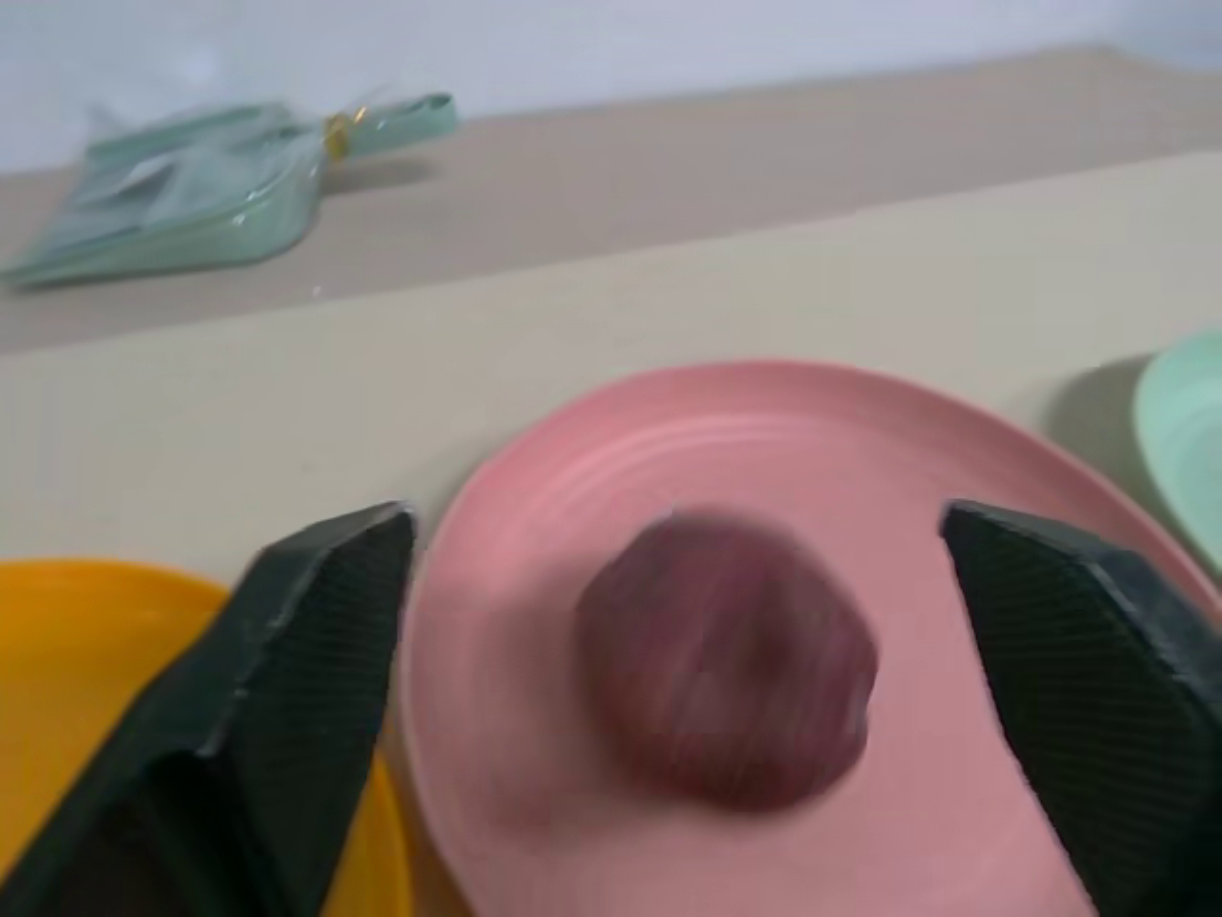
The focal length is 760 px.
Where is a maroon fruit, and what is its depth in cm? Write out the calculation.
Position in the image: (726, 658)
Edge pixels: (625, 548), (825, 789)
Size in the image = sqrt((825 - 625)^2 + (789 - 548)^2) = 313 px
Actual size: about 6.4 cm
Depth = focal length * actual size / size in the image = 760 * 6.4 / 313 = 15.5 cm
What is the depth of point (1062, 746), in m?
0.076
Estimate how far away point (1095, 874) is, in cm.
7.1
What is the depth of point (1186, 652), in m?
0.063
